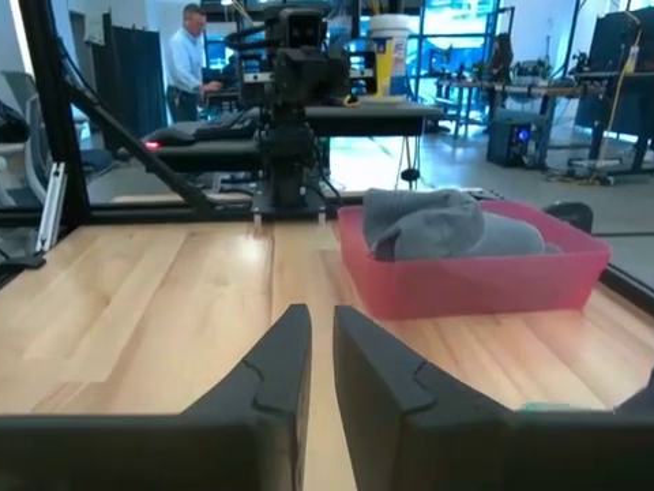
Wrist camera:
How far are the point at 187,289 and the point at 372,379 from each other (inches)? Leave out the unit. 18.1
The point at 397,40: how much farther than the point at 199,329 (inches)? Leave out the unit. 27.2
The point at 311,111 is how far from the camera (inches)? Leave out the unit. 39.8
If I'm looking through this camera, how far away is the point at 372,379 (inches)? Leave out the unit. 3.0
Along the viewing direction, how far away is the point at 187,289 (inches)? Leave out the unit. 19.8
Can you tell me which is farther away, the point at 593,85 or the point at 461,261? point at 593,85
